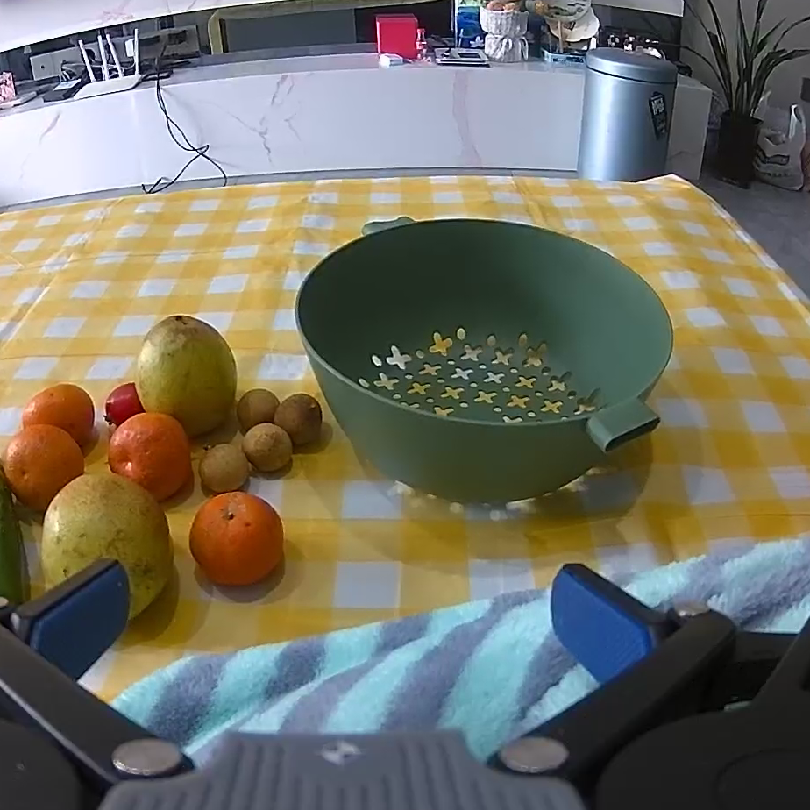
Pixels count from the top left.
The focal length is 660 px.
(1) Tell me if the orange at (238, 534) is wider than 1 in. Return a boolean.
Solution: True
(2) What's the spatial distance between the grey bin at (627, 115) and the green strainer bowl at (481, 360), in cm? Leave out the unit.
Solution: 137.8
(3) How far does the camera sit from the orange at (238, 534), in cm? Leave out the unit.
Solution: 28.6
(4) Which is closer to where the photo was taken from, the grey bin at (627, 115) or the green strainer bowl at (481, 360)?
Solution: green strainer bowl
